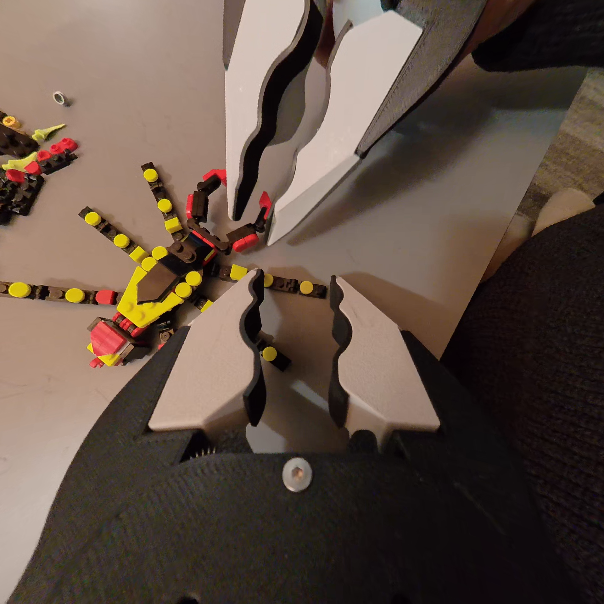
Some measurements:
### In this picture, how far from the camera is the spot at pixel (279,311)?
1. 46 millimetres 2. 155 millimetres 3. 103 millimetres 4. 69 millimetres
2. 155 millimetres

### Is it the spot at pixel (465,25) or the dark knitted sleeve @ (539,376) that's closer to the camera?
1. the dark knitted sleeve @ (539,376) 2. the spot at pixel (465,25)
2. the spot at pixel (465,25)

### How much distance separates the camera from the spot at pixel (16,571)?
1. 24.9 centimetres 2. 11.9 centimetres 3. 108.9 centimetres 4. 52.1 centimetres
2. 11.9 centimetres

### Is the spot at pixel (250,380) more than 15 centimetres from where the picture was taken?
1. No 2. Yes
1. No

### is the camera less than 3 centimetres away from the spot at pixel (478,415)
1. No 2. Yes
1. No

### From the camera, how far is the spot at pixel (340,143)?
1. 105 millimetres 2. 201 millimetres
1. 105 millimetres

